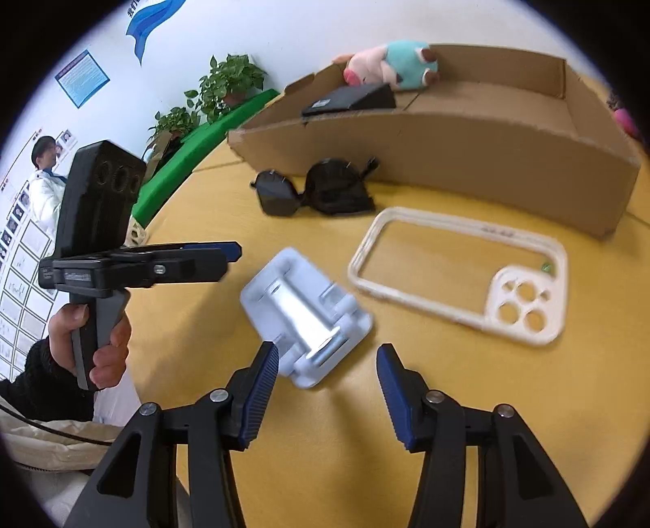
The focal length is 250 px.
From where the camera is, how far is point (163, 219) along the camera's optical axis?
0.488 meters

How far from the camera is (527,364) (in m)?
0.100

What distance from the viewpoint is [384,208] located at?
0.204m

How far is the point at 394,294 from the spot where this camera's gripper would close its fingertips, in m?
0.056

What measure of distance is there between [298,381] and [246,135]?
26.5 cm

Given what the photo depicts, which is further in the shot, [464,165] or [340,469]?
[464,165]

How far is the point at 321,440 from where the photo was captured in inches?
5.00

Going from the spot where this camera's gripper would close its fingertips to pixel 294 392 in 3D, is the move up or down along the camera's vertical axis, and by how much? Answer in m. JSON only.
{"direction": "down", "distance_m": 0.037}

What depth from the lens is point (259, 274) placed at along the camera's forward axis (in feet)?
0.650

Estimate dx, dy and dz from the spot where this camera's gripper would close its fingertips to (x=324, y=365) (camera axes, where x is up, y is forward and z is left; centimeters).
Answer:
(-1.4, 1.4, 0.2)

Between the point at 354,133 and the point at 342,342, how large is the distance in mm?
159

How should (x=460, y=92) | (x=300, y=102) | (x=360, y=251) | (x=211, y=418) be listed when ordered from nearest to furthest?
(x=211, y=418) < (x=360, y=251) < (x=460, y=92) < (x=300, y=102)

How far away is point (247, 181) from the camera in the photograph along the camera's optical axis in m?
0.359

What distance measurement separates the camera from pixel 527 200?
0.135 meters

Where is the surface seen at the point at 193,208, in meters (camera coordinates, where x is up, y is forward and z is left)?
(0.137, 0.412, 0.250)

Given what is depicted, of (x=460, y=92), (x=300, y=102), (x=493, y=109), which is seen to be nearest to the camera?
(x=493, y=109)

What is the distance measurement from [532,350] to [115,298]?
27.8 cm

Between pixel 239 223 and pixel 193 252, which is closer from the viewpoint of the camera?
pixel 193 252

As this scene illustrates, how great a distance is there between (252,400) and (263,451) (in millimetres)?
91

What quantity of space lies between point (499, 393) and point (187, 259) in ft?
0.598

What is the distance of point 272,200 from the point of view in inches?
9.84

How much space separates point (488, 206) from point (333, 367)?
16.7cm

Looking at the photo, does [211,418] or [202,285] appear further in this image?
[202,285]

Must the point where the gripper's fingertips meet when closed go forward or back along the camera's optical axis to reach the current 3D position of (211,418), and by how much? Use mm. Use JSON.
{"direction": "back", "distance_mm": 64}

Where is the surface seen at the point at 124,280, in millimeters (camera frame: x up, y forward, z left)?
(0, 98, 104)

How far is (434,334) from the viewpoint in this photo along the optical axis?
0.442ft

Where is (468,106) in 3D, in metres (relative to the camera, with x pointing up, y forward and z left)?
(0.241, 0.241, -0.196)
